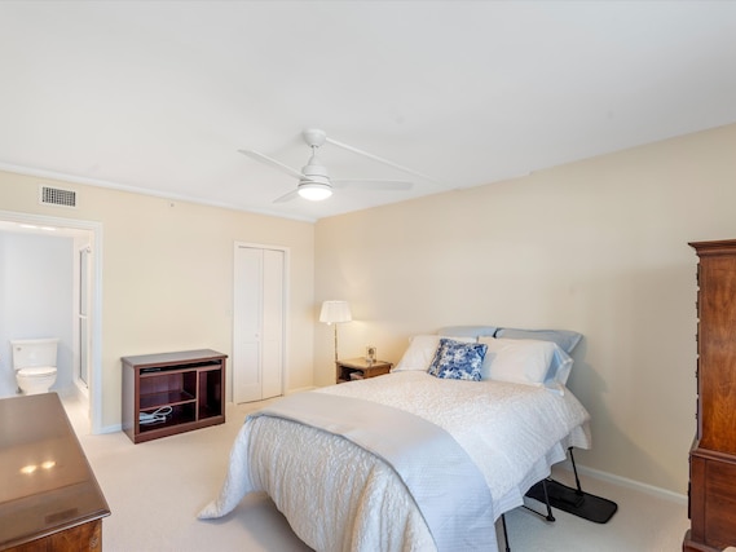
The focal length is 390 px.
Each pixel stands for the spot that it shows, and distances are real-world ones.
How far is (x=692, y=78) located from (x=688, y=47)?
0.34m

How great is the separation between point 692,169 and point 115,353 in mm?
5157

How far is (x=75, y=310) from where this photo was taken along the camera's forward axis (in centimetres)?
557

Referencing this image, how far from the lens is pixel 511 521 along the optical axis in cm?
248

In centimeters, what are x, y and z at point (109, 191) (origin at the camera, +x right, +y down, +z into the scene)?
(-261, -85, 395)

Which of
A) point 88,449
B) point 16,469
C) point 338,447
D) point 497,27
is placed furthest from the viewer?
point 88,449

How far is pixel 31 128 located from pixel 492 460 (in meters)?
3.52

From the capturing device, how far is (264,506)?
8.64 ft

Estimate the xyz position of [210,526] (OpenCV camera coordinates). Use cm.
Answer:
(-96, 153, 239)

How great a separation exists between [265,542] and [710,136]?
380 cm

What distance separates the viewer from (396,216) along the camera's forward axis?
466cm

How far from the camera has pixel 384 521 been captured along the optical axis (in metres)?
1.65

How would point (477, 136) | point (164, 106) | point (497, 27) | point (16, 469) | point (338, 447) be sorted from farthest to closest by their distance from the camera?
1. point (477, 136)
2. point (164, 106)
3. point (338, 447)
4. point (497, 27)
5. point (16, 469)

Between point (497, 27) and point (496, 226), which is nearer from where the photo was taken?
point (497, 27)

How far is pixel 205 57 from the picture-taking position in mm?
1831

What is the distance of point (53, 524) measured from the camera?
89 centimetres

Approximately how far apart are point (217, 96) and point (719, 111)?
297cm

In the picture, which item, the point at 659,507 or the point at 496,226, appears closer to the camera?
the point at 659,507

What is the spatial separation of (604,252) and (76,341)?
6551mm

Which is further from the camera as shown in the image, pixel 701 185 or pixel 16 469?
pixel 701 185

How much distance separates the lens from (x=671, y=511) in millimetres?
2564

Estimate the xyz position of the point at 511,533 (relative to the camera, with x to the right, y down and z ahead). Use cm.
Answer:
(86, 154, 236)

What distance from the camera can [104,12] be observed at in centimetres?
155
